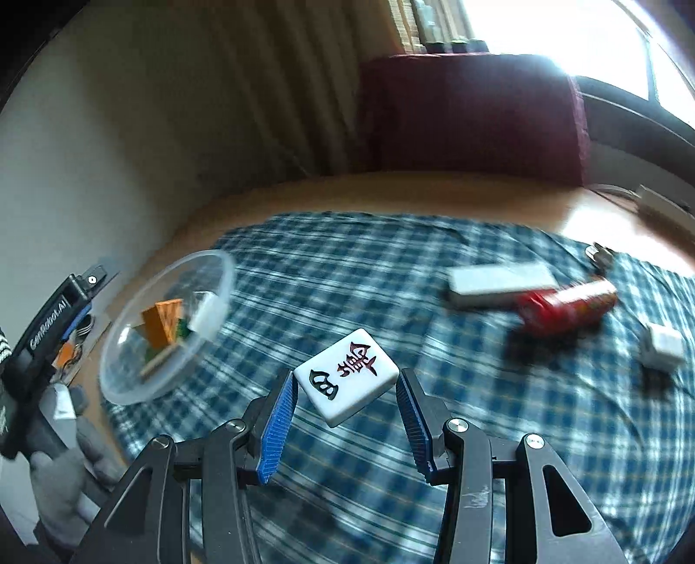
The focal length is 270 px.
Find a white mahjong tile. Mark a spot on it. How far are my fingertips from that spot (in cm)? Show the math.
Where the fingertips would meet: pixel (351, 379), depth ≈ 12.9 cm
White mahjong tile: pixel (346, 376), depth ≈ 11.1 cm
Forward = object depth - fingertip depth = 11.1 - 12.9 = -1.8 cm
Right of the fingertips ≈ -0.2 cm
Down from the fingertips ≈ -0.6 cm
Straight-line distance = √(forward² + right² + down²) = √((-1.8)² + (-0.2)² + (-0.6)²) = 1.9 cm
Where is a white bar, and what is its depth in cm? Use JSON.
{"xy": [500, 282], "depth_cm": 18.2}
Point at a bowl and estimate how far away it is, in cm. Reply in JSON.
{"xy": [130, 378], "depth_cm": 23.7}
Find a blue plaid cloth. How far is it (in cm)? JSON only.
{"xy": [391, 477], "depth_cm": 12.5}
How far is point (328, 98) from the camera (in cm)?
50.4
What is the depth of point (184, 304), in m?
0.31
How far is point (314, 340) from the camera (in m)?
0.21
